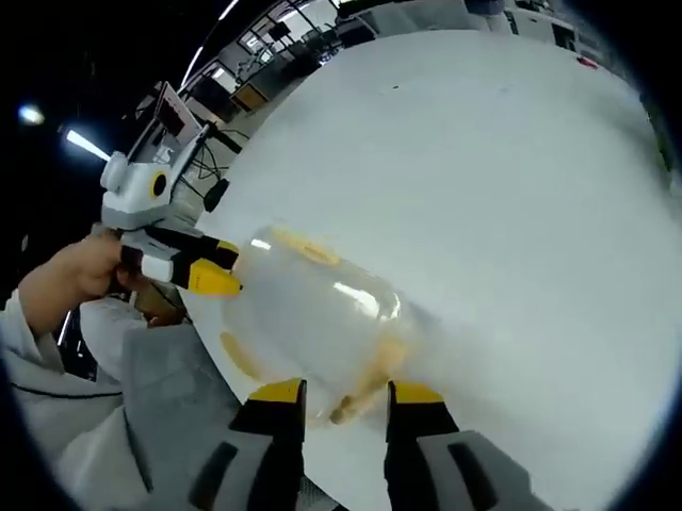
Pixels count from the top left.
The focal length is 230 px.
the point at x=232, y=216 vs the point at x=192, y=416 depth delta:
0.213 m
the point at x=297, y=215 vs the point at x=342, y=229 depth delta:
0.052 m
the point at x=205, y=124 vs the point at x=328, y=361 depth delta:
0.334 m
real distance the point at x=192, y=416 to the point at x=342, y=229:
0.333 m
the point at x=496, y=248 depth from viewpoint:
0.163 m
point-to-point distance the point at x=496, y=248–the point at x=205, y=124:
0.831 m
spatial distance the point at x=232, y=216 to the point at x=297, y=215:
0.211 m
